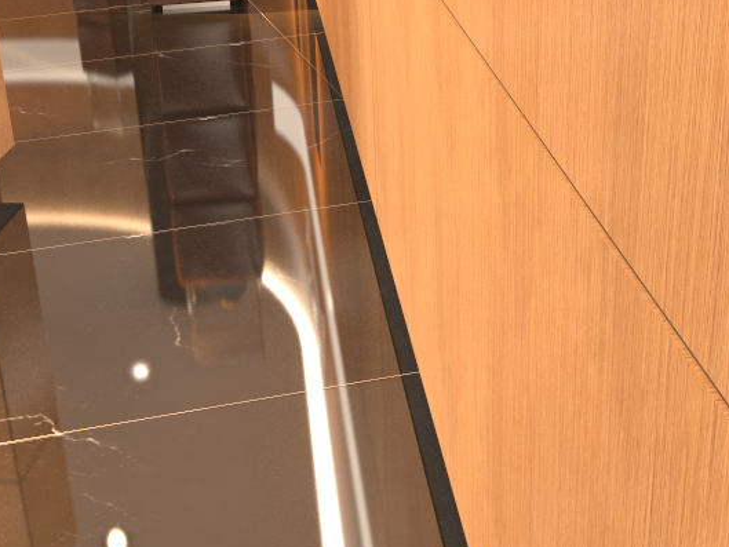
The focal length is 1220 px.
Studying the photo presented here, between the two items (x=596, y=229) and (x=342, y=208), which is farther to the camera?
(x=342, y=208)

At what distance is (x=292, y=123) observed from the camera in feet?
14.1

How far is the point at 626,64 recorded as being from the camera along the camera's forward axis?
0.94 meters

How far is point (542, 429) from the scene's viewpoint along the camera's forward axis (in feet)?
4.41

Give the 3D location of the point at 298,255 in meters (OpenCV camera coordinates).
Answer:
(-0.18, -0.05, 3.28)

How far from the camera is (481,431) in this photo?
1758 millimetres

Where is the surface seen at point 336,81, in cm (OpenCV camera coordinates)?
(-11, -74, 474)

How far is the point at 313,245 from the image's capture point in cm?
333

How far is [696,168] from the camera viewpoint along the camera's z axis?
81cm

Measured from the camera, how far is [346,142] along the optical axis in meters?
4.09

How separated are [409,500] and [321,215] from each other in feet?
4.58

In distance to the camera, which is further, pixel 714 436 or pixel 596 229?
pixel 596 229

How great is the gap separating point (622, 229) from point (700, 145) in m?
0.19

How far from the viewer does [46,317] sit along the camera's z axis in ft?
9.83

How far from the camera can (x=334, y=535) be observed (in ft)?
7.16

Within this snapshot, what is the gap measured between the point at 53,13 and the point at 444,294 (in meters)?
4.59

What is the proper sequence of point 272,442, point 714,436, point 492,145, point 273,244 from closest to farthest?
point 714,436 < point 492,145 < point 272,442 < point 273,244

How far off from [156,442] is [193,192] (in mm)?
1401

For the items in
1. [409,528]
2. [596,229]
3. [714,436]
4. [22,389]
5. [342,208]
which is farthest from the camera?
[342,208]

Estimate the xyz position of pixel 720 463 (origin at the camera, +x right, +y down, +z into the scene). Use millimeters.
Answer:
(227, 122, 806)

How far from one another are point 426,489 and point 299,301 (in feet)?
2.78

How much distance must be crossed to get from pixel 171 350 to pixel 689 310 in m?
2.09

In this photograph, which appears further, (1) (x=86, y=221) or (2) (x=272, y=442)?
(1) (x=86, y=221)
